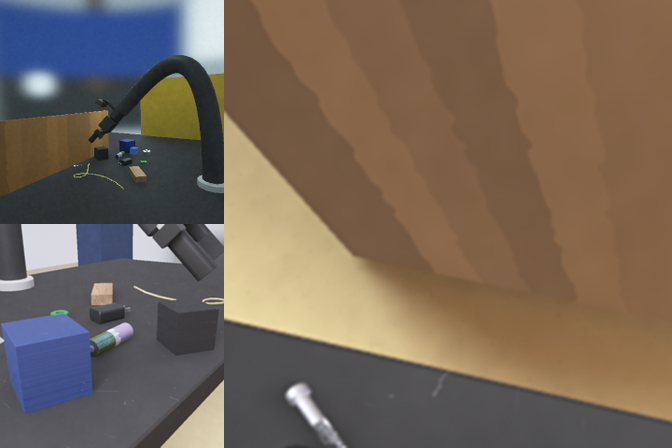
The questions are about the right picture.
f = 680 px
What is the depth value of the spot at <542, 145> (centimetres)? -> 70.1 centimetres
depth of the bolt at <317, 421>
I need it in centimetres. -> 26.6 centimetres
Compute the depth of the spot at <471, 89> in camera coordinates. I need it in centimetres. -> 66.5 centimetres
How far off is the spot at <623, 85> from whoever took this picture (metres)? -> 0.570 metres
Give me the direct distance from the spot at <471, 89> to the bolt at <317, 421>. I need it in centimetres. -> 45.2 centimetres
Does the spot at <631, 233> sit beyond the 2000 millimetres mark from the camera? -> no
